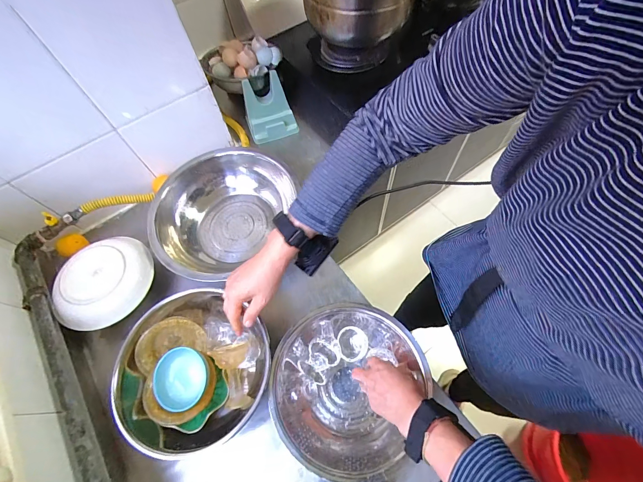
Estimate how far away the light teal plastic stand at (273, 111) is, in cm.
77.1
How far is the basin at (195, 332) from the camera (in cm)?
51.2
